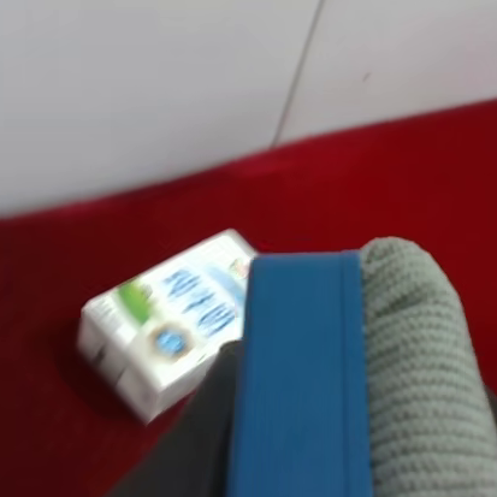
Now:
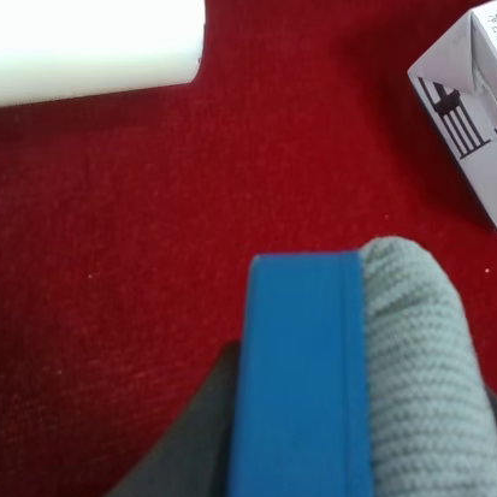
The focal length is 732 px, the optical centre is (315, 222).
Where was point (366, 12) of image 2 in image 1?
[52, 315]
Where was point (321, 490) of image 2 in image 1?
moved
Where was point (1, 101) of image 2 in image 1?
out of view
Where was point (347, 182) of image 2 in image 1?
[39, 417]
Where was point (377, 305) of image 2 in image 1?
moved
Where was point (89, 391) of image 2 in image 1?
out of view
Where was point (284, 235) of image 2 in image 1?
out of view
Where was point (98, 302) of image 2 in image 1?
out of view
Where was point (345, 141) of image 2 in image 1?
[38, 393]
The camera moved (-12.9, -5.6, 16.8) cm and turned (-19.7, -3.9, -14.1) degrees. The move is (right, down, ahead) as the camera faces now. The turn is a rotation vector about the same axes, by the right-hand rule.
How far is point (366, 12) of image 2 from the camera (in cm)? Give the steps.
Same point in image 1: (52, 315)
Lens distortion: small
Corrected for the turn = (52, 315) rotated by (19.7, 3.9, 14.1) degrees = (116, 1)
Disparity in x = 116 - 366 = -250 px
Pixels from centre = 116 - 315 = -199 px
Depth = (focal length * move right - pixels from centre * move ahead) / disparity = (732 * (-12.9) - (-199) * 16.8) / (-250) = (-9442.8 - (-3343.2)) / (-250) = -6099.6 / (-250) = 24.4 cm
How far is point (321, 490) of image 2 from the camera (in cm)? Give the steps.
Same point in image 1: it moved, so can't triangulate
Depth by eye ~ 7.3 cm
